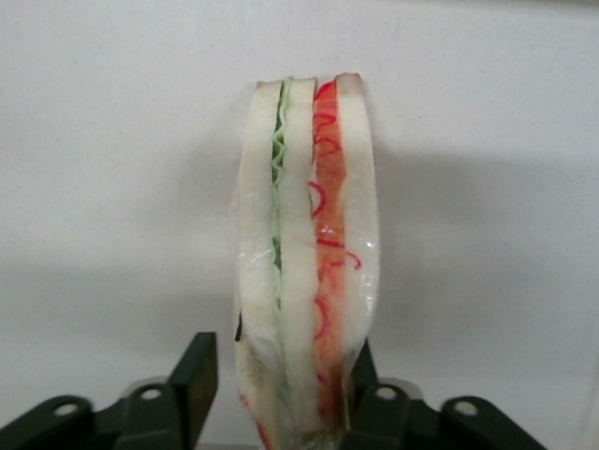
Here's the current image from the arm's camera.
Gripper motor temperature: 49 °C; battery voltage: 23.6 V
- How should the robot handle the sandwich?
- It should grip the sandwich gently so that the soft bread and filling aren't squashed.
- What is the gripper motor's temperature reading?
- The gripper motor's temperature reading is 49 °C.
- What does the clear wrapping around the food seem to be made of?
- Thin, transparent plastic film.
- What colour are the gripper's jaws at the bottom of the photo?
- The gripper's jaws are black.
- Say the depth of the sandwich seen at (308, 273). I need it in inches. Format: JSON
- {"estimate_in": 5.3}
